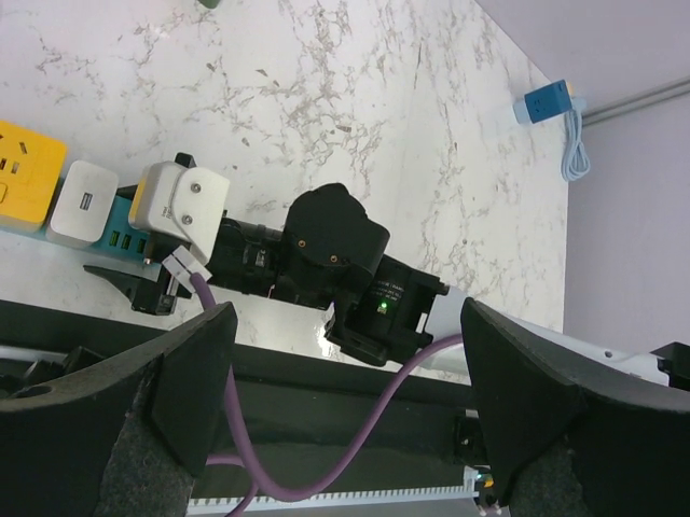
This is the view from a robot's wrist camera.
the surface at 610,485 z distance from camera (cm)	6.5
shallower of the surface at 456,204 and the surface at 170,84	surface at 170,84
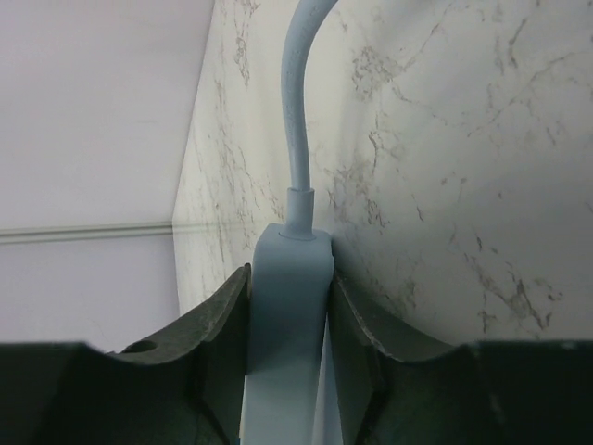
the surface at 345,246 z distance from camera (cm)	14.7
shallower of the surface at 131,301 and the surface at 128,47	surface at 128,47
